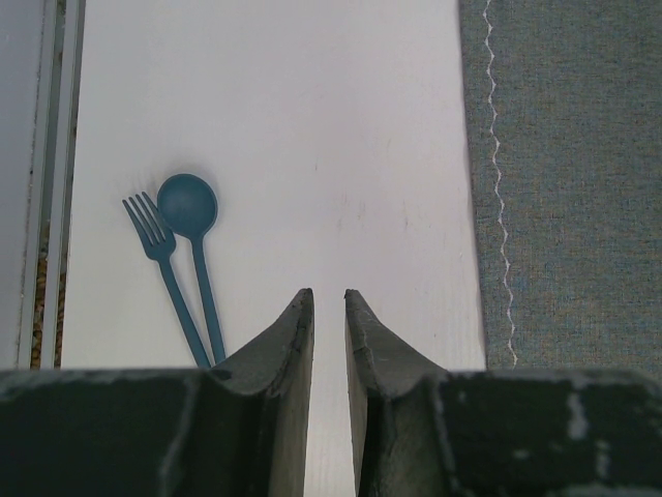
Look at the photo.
From where the picture was taken, the blue spoon at x=188, y=205 is about 28.1 centimetres away.
The vector from the spot at pixel x=454, y=103 to the spot at pixel x=337, y=145 has a length of 9.5 centimetres.
Relative to the camera, the blue fork at x=156, y=250 sits at a depth of 29.1 centimetres.
By my estimate, the spot at pixel x=454, y=103 is 30.4 centimetres from the camera.
The cloth at x=569, y=155 and the spot at pixel x=265, y=36 are 24.9 centimetres apart.
By my estimate, the cloth at x=569, y=155 is 30.0 centimetres from the camera.
Relative to the camera, the spot at pixel x=426, y=206 sits at a depth of 29.8 centimetres.
